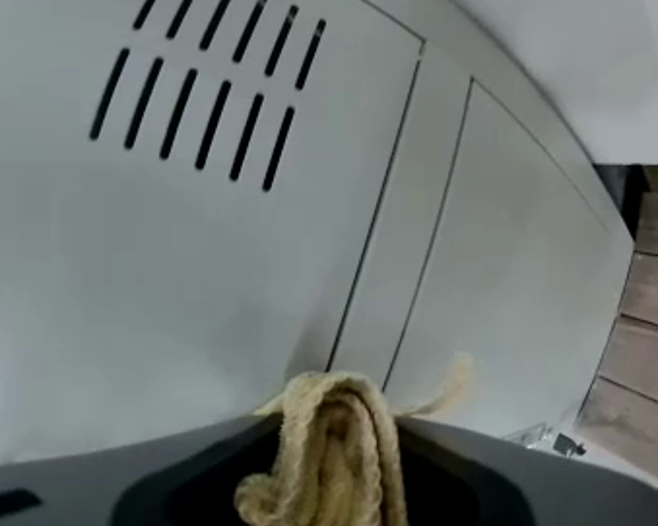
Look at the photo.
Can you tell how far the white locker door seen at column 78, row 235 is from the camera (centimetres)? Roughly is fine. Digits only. 7
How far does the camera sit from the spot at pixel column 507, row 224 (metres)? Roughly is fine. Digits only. 0.15
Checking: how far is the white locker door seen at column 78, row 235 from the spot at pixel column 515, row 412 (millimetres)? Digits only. 287
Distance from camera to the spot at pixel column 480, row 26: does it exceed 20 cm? No
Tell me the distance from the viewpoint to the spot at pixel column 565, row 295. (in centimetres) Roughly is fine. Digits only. 20
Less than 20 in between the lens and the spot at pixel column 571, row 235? Yes
